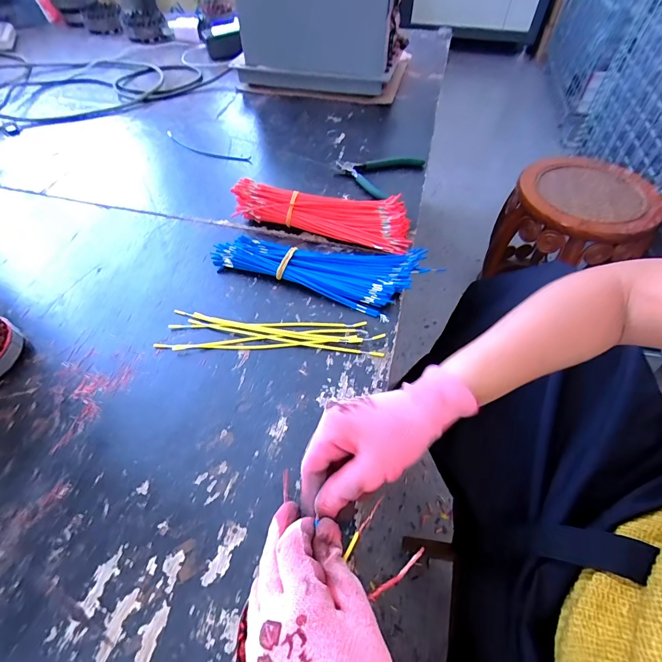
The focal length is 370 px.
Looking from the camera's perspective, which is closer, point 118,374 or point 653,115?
point 118,374

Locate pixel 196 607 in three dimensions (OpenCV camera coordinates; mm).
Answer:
(-101, 207, 275)

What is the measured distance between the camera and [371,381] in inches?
15.13

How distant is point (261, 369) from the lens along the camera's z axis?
40.0 centimetres

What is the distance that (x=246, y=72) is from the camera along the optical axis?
801mm

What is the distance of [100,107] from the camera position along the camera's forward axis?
2.583 ft

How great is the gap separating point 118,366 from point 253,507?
220 millimetres

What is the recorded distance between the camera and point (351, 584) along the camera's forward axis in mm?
232

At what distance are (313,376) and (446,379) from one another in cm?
15.1

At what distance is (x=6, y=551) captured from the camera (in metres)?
0.302

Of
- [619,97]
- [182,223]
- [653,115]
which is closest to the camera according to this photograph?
[182,223]

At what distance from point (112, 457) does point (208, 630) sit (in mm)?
172

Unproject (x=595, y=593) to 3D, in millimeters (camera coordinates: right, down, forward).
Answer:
(221, 220, 307)

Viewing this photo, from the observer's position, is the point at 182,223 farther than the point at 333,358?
Yes

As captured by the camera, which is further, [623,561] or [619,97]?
[619,97]

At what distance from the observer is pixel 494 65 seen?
1.871 metres

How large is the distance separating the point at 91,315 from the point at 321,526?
375 millimetres

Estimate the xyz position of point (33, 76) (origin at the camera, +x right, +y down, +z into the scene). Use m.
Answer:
(-0.692, -0.593, 0.855)

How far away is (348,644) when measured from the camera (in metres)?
0.196

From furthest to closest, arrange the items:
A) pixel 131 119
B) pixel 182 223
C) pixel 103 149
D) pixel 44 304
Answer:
pixel 131 119 > pixel 103 149 > pixel 182 223 > pixel 44 304

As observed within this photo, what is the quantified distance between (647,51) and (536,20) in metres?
1.274

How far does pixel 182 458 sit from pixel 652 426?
1.550 feet

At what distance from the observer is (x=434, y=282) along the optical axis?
116.6cm
